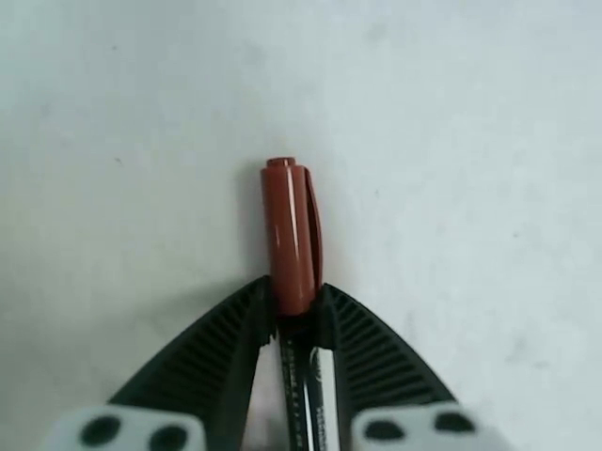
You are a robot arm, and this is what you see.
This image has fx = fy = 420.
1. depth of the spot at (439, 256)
5.6 inches
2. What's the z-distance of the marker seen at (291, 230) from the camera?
4.8 inches
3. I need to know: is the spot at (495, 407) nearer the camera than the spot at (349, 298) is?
No
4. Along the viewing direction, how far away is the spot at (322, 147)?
5.3 inches
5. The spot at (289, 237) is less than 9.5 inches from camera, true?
Yes
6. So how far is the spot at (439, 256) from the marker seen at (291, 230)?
2.1 inches
